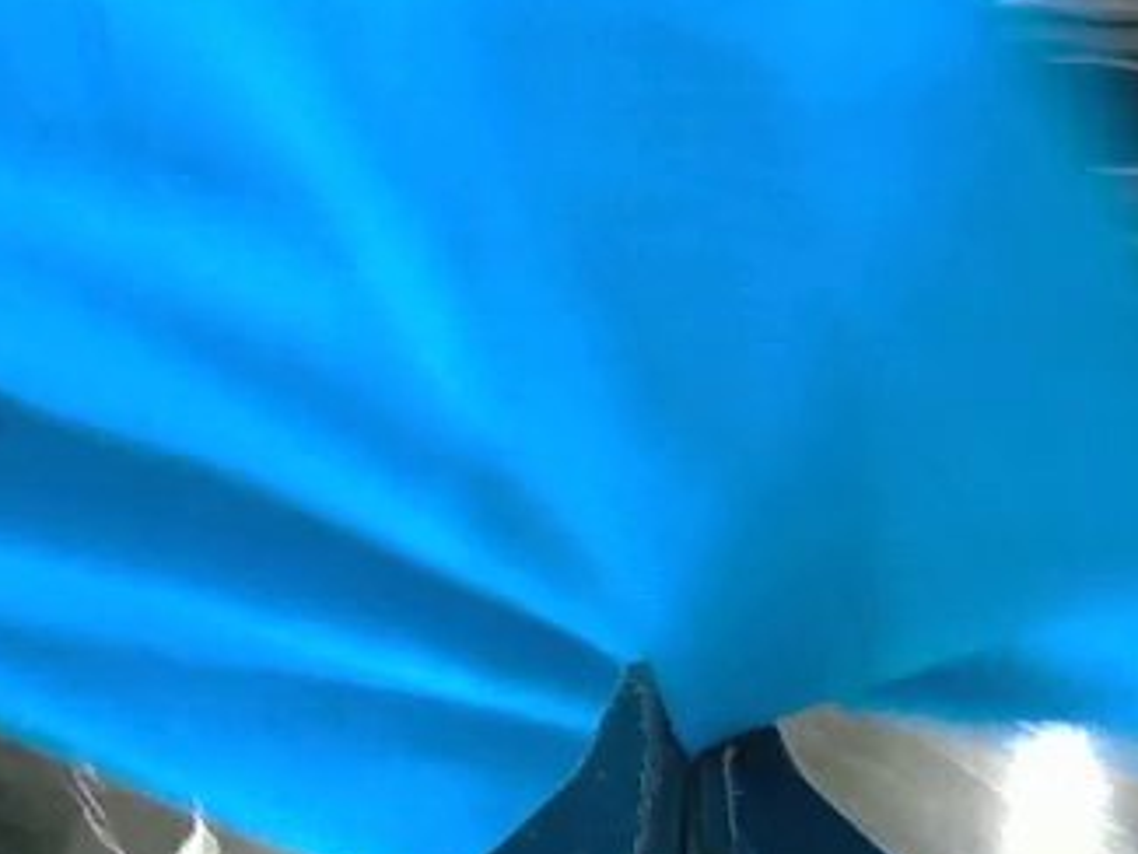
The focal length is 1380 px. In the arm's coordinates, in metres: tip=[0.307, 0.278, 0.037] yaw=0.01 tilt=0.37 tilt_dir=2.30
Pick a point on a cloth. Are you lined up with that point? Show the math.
Cloth: at (449, 267)
Spot straight below the gripper: (712, 652)
Gap right in the picture: about -0.031 m
Gap up in the picture: about 0.041 m
Picture right, in the arm's axes = (cos(yaw), sin(yaw)) = (cos(0.01), sin(0.01)) = (1.000, 0.010)
Picture up, in the arm's axes = (-sin(yaw), cos(yaw)) = (-0.010, 1.000)
Move = gap right * picture right + gap up * picture up = -0.031 * (1.000, 0.010) + 0.041 * (-0.010, 1.000) = (-0.031, 0.041) m
New position = tip + move = (0.307, 0.278) + (-0.031, 0.041) = (0.276, 0.319) m
Distance to move = sqrt((-0.031)^2 + 0.041^2) = 0.051 m
Lined up (within 0.02 m)? 0.051 >= 0.02, so no
